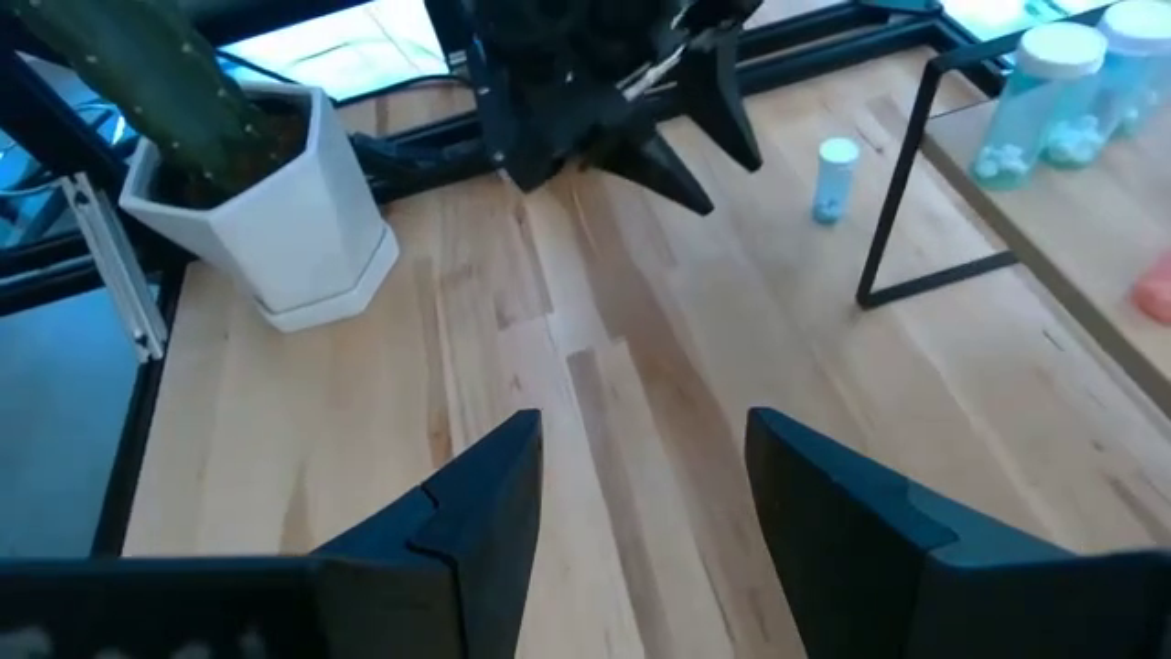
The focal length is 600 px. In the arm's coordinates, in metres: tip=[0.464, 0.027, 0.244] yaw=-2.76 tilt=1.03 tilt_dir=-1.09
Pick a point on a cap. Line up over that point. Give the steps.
Cap: at (1063, 46)
Going straight down, the gripper lands at: (700, 657)
Error right in the image ≈ 0.156 m
Error up in the image ≈ 0.160 m
Image right, in the arm's axes = (cos(yaw), sin(yaw)) = (cos(-2.76), sin(-2.76)) = (-0.928, -0.372)
Image up, in the arm's axes = (-sin(yaw), cos(yaw)) = (0.372, -0.928)
Move = error right × image right + error up × image up = 0.156 × (-0.928, -0.372) + 0.160 × (0.372, -0.928) = (-0.085, -0.207) m
Target = tip + move = (0.464, 0.027) + (-0.085, -0.207) = (0.379, -0.180) m
Length of the move = √((-0.085)² + (-0.207)²) = 0.224 m
Already lined up (within 0.02 m)? 0.224 ≥ 0.02, so no
